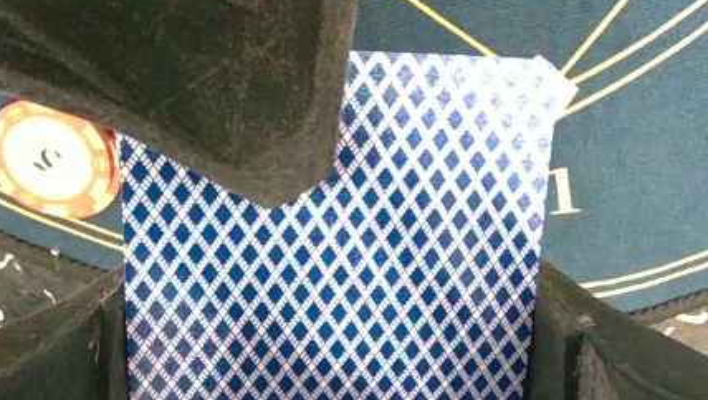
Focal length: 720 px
Point x=457, y=38 and point x=239, y=265: which is further from the camera? Return JSON.
Answer:
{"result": "point x=457, y=38"}
If I'm looking through this camera, how far away is point x=596, y=306, in mm? Return JSON.
Answer:
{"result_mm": 104}
is point x=63, y=20 behind point x=252, y=187 depth-wise
Return JSON.
Answer:
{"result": false}
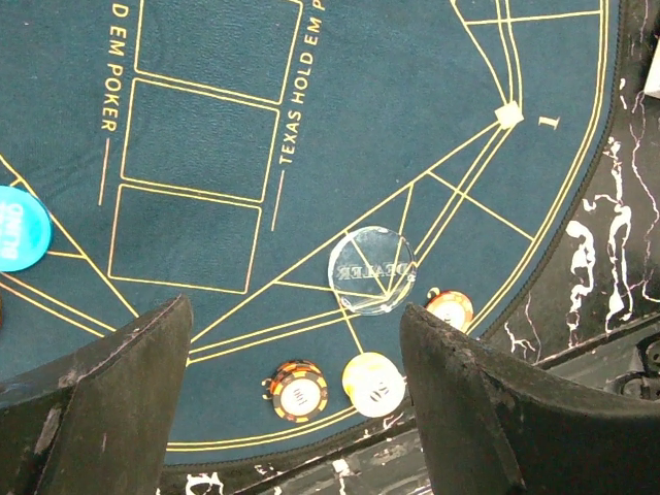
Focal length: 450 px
Point x=450, y=393 and point x=166, y=140: which is further from the camera? Return JSON.
Answer:
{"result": "point x=166, y=140"}
If I'm looking through this camera, how far away is point x=585, y=233, in mm? Return JSON.
Answer:
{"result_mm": 377}
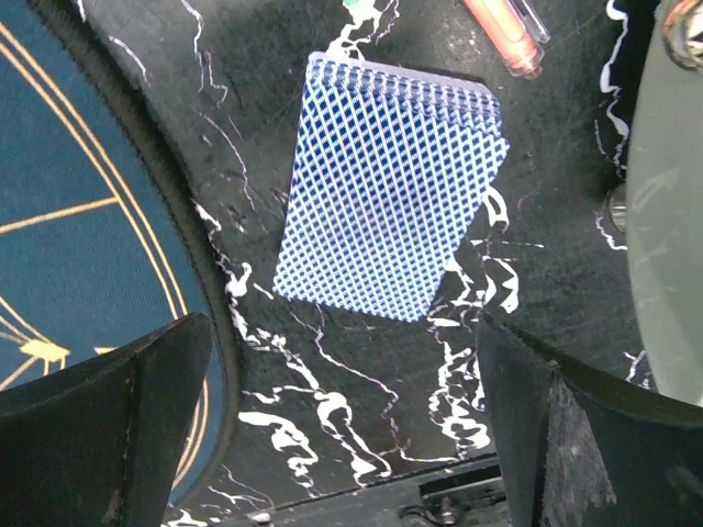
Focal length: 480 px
Point x=328, y=396 and point x=460, y=282: which is further from the camera? Return JSON.
Answer:
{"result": "point x=328, y=396"}
If I'm looking through this camera, how far away is point x=235, y=105, in mm? Return JSON.
Answer:
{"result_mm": 167}
